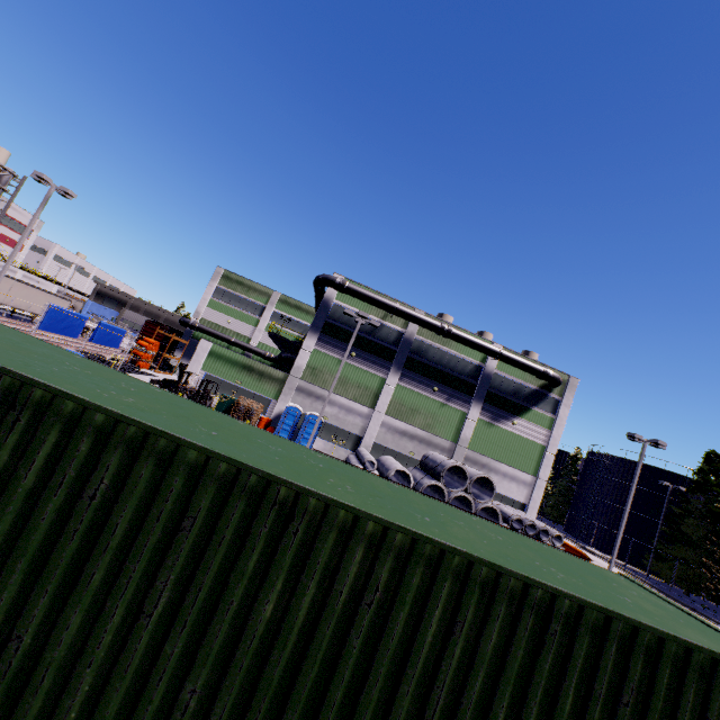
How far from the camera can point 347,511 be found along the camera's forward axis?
282cm

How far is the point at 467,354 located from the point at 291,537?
1268 inches

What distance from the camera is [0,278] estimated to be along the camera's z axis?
21.1 meters

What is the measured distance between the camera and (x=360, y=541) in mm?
2811

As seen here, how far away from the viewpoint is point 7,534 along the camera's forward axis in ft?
8.54

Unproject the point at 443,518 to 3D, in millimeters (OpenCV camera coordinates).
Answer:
(918, 1731, 3943)

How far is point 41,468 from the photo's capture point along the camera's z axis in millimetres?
2674

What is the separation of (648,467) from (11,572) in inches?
2310

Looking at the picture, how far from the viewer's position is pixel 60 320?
84.6ft

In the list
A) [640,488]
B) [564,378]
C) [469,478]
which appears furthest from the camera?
[640,488]

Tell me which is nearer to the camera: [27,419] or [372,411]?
[27,419]

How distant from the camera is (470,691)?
2.77 metres

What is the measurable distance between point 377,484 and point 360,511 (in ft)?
5.13

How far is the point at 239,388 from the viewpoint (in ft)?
101

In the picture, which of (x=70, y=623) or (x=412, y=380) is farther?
(x=412, y=380)

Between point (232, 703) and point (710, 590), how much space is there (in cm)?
5122

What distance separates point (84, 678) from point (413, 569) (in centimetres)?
245

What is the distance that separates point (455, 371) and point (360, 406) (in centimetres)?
927

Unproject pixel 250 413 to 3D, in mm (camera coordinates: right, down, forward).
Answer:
(-9312, 4537, 30562)

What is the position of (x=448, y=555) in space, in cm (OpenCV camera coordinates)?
(70, 155, 286)

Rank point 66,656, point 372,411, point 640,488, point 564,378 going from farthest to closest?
point 640,488 > point 564,378 > point 372,411 > point 66,656

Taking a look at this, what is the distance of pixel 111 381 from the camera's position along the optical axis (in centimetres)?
388

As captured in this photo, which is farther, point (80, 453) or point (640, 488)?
point (640, 488)
